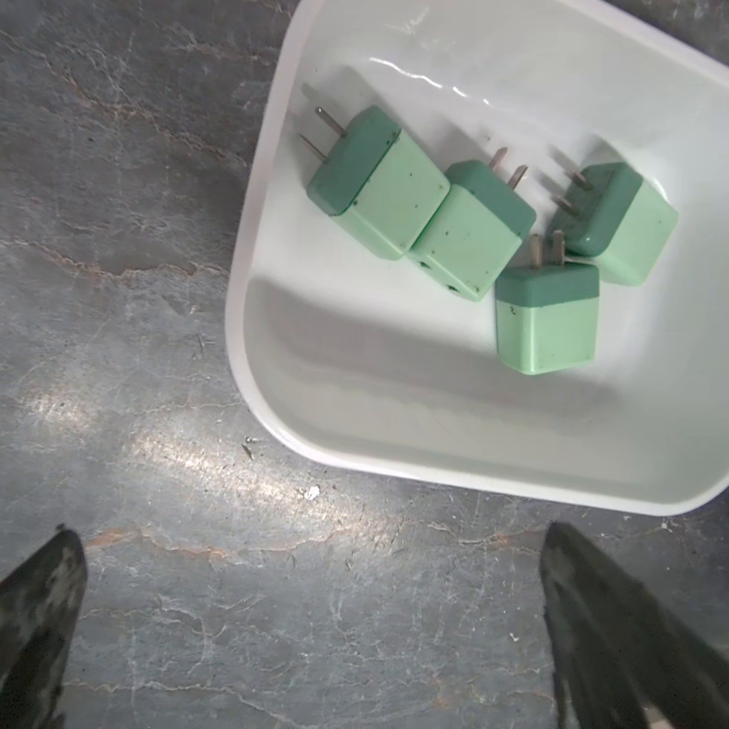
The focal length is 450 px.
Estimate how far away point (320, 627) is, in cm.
24.1
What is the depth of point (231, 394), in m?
0.210
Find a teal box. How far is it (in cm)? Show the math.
Position in the image: (379, 185)
Endpoints: (334, 145), (427, 223)
Size in pixels = √((427 − 334)² + (223 − 145)²) = 121 px
True size ≈ 4.8 cm
Depth = focal length × true size ÷ size in pixels = 450 × 4.8 ÷ 121 = 17.9 cm
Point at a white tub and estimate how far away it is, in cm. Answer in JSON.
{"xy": [432, 29], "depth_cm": 17.5}
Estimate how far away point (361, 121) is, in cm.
17.8
